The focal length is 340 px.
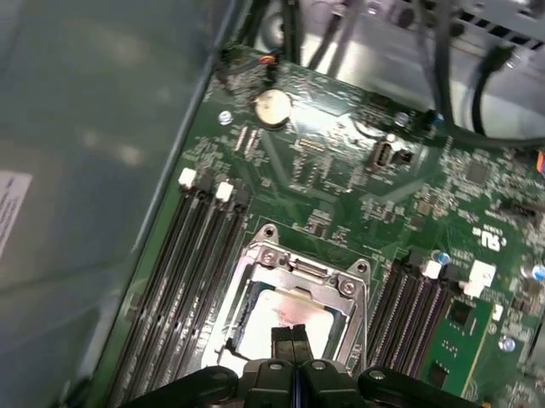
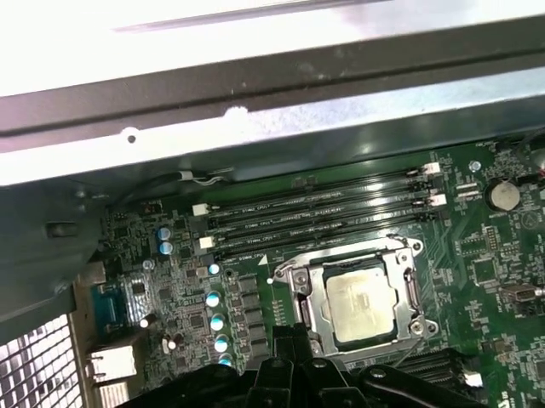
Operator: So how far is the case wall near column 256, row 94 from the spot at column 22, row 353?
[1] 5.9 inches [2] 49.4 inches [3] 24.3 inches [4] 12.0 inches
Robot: [1] 5.9 inches
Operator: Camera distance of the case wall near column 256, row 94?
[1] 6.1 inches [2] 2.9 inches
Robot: [2] 2.9 inches
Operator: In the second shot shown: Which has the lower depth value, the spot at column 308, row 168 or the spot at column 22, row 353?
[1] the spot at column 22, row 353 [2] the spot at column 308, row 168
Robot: [1] the spot at column 22, row 353
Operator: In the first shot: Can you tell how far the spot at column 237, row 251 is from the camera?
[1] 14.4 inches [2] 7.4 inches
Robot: [2] 7.4 inches
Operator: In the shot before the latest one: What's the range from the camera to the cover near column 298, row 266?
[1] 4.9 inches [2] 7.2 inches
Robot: [2] 7.2 inches
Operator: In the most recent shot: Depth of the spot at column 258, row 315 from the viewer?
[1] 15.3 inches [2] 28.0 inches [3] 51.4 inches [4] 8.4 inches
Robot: [4] 8.4 inches
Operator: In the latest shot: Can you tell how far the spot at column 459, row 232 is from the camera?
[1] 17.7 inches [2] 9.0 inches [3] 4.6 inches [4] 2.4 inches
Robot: [2] 9.0 inches
